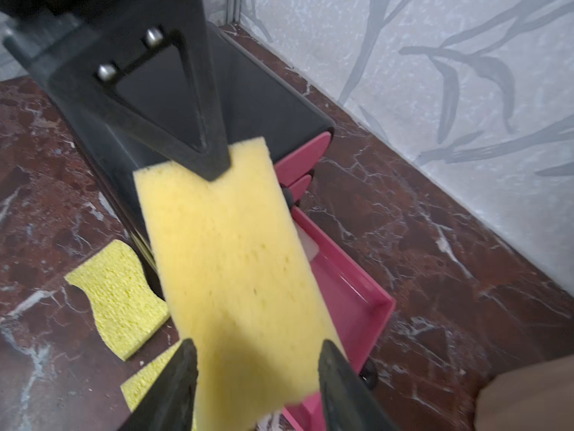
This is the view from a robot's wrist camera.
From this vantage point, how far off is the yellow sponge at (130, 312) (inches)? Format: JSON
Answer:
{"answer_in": 10.8}
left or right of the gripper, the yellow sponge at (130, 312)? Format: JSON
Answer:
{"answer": "left"}
